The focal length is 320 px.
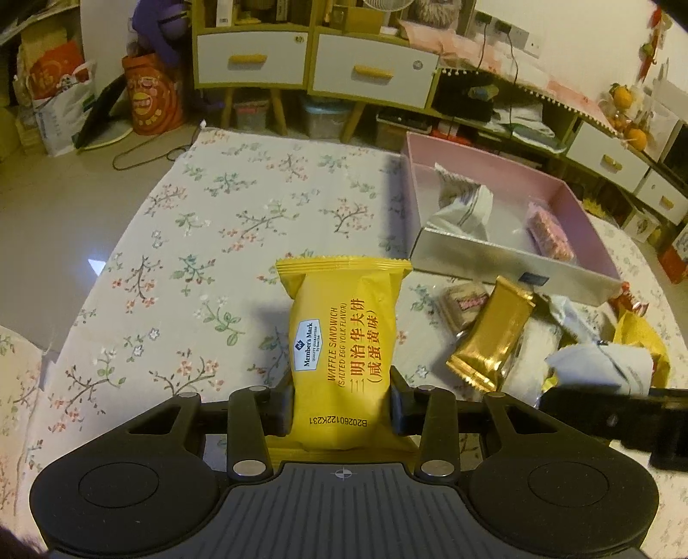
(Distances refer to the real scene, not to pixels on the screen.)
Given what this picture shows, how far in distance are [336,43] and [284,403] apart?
39.17 inches

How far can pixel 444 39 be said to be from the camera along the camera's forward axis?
0.715m

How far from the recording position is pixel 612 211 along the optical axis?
1149 millimetres

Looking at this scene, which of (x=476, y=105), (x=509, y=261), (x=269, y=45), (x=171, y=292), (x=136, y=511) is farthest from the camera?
(x=476, y=105)

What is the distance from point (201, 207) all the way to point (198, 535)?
12.28 inches

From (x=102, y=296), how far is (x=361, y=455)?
248mm

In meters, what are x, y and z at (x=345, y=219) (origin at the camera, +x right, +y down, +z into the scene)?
(0.001, -0.077, 0.309)

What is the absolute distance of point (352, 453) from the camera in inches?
4.34

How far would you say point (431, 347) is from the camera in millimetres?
237

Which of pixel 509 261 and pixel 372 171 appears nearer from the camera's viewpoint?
pixel 509 261

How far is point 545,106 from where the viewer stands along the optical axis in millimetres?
874

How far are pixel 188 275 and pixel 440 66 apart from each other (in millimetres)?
943

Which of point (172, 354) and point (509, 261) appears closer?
point (172, 354)

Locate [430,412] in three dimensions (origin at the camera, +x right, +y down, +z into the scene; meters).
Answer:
(0.024, 0.033, 0.086)

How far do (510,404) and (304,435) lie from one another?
0.241 feet

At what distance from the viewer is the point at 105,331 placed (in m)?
0.201

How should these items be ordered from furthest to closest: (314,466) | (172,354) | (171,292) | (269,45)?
(269,45)
(171,292)
(172,354)
(314,466)

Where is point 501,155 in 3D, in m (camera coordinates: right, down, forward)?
(0.569, -0.518, 0.993)

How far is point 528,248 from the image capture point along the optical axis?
0.327 m

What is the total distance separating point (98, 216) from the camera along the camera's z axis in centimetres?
70.6

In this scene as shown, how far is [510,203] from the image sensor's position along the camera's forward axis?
1.242 ft

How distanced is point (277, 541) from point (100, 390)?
21.3 centimetres
